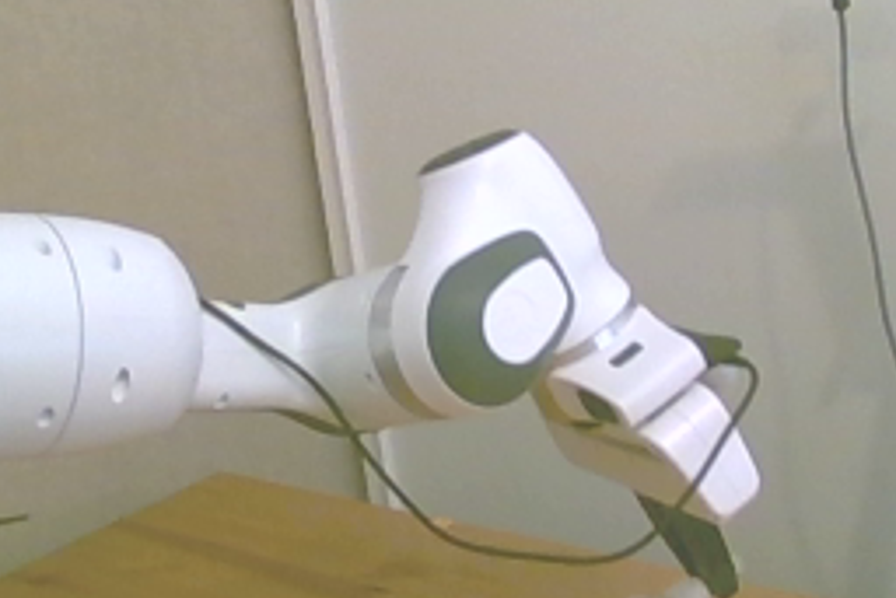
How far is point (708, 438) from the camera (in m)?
0.790
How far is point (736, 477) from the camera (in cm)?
79.5
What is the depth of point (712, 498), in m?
0.791
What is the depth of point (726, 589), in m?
0.909
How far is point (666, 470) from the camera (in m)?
0.820
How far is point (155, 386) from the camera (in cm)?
60.3
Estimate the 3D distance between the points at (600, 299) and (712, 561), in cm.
20.3
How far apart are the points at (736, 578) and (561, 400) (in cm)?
19.0
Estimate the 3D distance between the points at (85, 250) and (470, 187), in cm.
26.4
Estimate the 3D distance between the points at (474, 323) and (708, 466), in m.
0.168
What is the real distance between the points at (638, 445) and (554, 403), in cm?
5.7
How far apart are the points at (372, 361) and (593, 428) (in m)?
0.163
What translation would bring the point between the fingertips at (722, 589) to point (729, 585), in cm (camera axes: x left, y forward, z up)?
-0.2, -1.0, 0.4
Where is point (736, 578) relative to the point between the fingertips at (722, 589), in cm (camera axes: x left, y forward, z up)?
-0.7, -0.9, 0.9
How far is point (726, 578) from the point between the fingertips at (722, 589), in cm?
1.6
